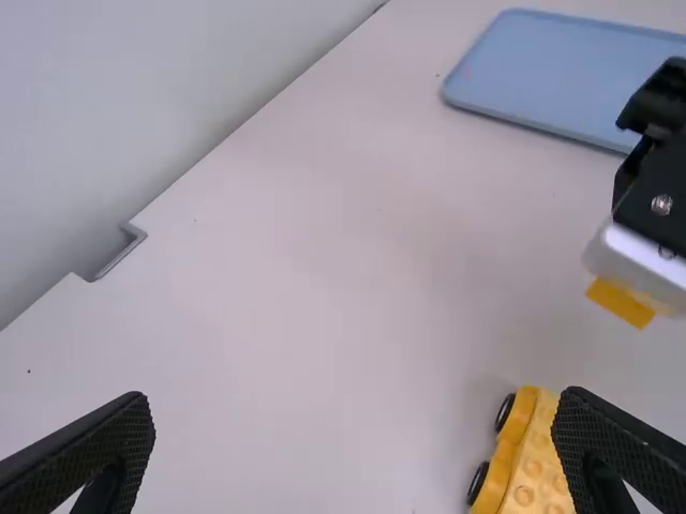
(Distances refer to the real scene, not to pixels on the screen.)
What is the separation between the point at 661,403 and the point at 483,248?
167 millimetres

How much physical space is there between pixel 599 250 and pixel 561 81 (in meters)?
0.447

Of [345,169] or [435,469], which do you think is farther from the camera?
[345,169]

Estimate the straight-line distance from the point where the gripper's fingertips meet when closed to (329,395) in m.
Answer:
0.210

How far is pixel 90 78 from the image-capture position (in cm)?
34.4

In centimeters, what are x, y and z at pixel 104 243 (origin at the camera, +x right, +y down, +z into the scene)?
(-24.7, -1.7, 41.3)

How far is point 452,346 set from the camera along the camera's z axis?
1.029 feet

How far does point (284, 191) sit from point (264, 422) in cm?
22.7

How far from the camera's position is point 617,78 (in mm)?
508

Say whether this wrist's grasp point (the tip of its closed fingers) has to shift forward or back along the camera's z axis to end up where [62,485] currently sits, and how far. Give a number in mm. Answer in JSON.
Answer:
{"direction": "back", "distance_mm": 28}

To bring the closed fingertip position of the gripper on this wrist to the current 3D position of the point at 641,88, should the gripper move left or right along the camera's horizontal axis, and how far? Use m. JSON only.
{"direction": "right", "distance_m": 0.124}

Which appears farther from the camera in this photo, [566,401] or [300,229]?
[300,229]

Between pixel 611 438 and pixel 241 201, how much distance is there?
1.266ft

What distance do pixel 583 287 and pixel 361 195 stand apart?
21.2 centimetres

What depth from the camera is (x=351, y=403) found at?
0.956 feet

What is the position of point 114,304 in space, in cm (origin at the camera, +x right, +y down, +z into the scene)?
(-20.0, 3.7, 35.0)

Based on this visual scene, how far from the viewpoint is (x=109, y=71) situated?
1.162 ft

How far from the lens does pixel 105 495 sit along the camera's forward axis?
80 mm

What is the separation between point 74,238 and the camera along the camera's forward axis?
1.268ft

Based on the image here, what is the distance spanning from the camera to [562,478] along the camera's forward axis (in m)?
0.224

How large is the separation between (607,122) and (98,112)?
51.2 cm

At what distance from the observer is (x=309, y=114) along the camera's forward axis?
49.9 centimetres

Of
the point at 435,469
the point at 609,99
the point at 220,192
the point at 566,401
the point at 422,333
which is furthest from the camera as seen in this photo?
the point at 609,99

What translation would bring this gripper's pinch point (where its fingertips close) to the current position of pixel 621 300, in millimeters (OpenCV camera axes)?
(136, -14, 116)

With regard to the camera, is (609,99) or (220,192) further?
(609,99)

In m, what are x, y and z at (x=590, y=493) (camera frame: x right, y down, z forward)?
(0.047, 0.046, 0.081)

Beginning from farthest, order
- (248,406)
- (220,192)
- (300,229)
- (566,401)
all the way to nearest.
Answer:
1. (220,192)
2. (300,229)
3. (248,406)
4. (566,401)
